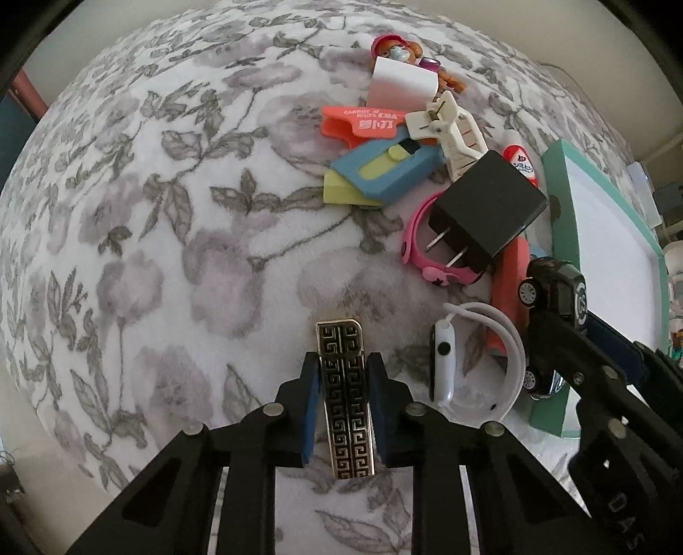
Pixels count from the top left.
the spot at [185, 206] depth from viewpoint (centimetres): 13.6
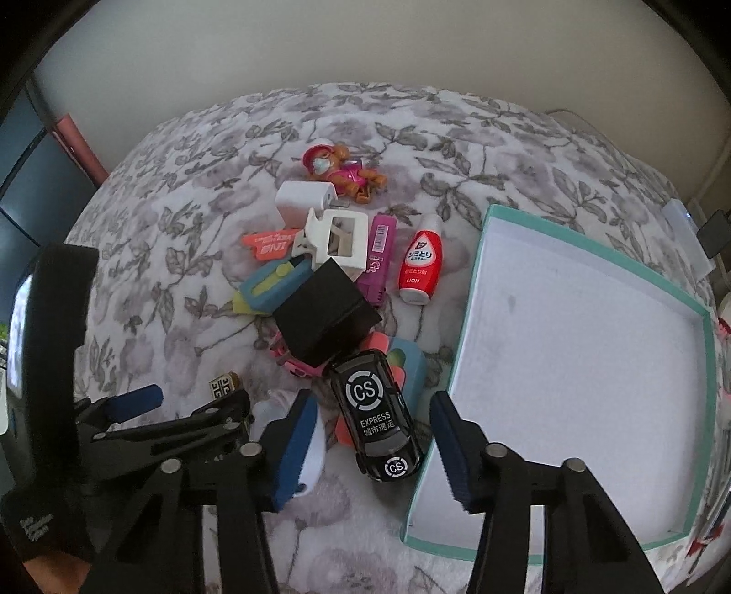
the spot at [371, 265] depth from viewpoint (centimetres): 20.0
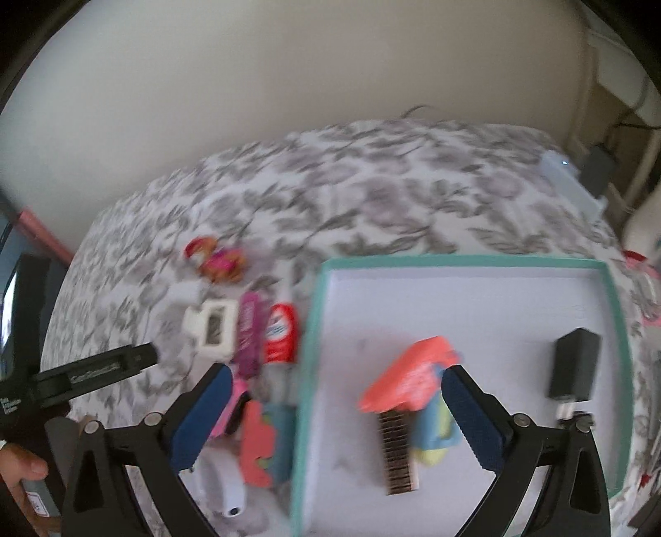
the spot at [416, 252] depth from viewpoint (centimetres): 22.9
